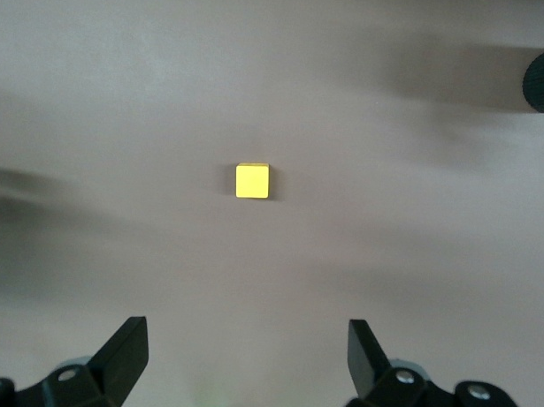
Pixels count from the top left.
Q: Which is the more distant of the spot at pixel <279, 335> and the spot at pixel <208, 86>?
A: spot at pixel <279, 335>
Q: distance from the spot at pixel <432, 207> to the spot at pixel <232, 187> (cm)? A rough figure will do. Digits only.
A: 34
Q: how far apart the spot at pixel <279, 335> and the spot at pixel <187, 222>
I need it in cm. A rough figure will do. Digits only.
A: 27
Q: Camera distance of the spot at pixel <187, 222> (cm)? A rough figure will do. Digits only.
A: 60
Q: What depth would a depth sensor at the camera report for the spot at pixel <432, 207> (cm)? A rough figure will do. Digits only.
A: 58
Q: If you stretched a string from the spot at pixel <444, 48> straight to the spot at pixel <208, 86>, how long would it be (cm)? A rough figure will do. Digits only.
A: 38
